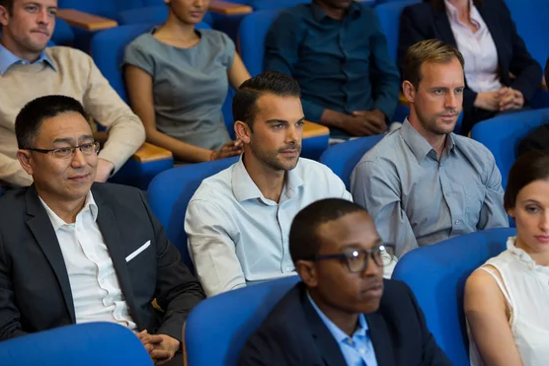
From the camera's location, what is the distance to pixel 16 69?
448cm

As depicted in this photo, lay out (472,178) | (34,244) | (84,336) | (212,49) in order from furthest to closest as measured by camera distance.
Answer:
1. (212,49)
2. (472,178)
3. (34,244)
4. (84,336)

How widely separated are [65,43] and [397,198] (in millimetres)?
2126

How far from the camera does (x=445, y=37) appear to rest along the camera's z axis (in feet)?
18.4

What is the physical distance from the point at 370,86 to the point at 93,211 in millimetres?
2575

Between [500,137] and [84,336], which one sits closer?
[84,336]

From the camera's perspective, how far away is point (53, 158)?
3.27 meters

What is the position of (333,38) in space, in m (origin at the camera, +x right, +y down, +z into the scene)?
(0.23, -0.57, 5.57)

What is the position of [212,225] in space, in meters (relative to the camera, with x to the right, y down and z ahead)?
(-0.15, 0.10, 3.44)

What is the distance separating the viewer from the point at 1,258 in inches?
121

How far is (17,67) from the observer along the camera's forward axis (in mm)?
4486

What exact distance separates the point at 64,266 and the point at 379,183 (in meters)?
1.04

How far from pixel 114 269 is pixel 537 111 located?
179 centimetres

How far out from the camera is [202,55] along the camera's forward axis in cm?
515

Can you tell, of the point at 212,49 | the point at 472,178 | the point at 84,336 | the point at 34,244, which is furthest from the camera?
the point at 212,49

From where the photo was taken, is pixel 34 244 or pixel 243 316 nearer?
pixel 243 316

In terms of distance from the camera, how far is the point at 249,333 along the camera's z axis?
2.59 meters

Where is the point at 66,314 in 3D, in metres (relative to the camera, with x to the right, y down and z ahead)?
(-0.47, 0.29, 3.15)

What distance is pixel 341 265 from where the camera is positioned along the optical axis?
8.17ft

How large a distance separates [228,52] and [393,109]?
0.75 m

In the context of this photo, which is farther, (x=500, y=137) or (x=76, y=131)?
(x=500, y=137)

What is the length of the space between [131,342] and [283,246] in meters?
1.24

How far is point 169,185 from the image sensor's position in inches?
142
